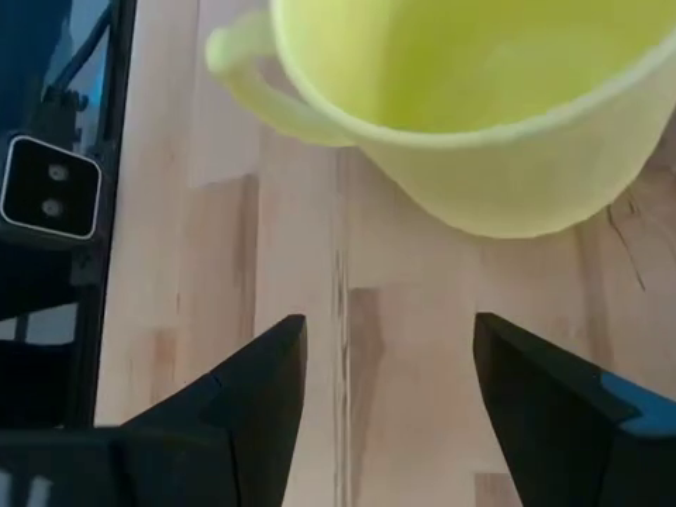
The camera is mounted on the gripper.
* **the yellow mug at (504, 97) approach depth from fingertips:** 8.1 cm
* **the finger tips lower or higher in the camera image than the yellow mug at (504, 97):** Lower
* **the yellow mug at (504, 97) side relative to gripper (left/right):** Right
